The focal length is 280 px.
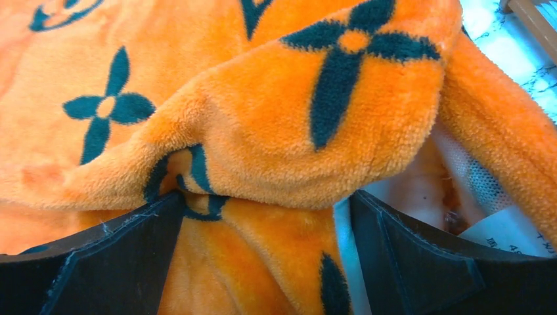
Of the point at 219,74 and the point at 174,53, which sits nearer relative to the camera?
the point at 219,74

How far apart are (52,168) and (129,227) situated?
80mm

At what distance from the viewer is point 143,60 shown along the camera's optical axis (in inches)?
5.84

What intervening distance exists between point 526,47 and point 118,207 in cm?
44.9

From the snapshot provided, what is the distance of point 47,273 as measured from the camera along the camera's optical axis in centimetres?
6.0

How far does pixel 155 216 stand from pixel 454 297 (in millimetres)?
103

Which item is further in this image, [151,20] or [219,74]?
[151,20]

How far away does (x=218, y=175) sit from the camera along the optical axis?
0.365 feet

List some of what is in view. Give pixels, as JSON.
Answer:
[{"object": "white printed tag", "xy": [512, 236]}]

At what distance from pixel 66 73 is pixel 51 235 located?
8.7cm

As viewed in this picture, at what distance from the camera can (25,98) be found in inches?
6.02

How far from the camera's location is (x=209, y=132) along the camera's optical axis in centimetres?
10.6

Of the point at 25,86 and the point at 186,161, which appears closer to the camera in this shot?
the point at 186,161

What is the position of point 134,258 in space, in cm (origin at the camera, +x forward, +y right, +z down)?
(9.6, -5.0, 3.3)

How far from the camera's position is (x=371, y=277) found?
116 millimetres

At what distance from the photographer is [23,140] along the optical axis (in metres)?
0.147

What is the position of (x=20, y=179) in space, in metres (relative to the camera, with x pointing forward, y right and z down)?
(0.133, -0.123, 0.009)

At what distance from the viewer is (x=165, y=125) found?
0.104m
